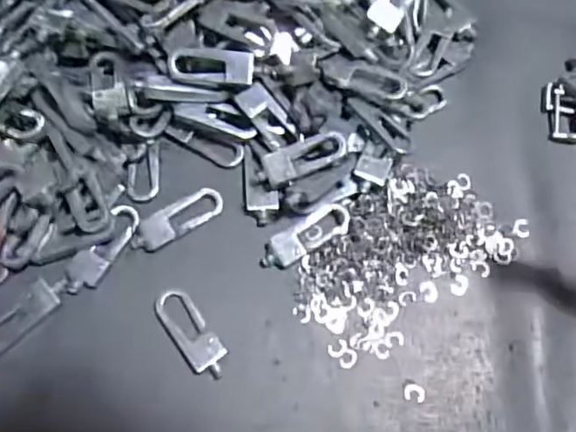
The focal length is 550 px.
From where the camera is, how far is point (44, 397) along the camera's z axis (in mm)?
237

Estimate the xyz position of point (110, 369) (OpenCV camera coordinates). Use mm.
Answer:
(-74, 64, 236)

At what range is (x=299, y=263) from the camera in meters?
0.25

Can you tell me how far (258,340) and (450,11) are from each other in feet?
0.63

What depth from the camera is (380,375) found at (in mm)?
235

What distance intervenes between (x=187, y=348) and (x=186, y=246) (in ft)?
0.15

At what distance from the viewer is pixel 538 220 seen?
25.1cm

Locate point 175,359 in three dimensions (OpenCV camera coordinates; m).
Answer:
(-0.047, 0.060, 0.236)

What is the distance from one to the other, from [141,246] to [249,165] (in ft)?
0.20

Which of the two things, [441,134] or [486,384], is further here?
[441,134]

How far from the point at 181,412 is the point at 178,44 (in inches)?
6.56

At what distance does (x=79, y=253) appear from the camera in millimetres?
249

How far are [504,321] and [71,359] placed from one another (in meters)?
0.19

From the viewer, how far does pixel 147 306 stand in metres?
0.24

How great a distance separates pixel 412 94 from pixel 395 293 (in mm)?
95

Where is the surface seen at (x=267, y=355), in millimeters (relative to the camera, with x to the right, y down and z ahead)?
(-8, 60, 238)

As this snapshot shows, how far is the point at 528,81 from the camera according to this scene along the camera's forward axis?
279 millimetres

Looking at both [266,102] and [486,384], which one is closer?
[486,384]

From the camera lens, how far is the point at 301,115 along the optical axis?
253 mm

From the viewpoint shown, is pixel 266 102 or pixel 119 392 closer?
pixel 119 392

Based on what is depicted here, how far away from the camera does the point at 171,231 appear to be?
25.4 cm
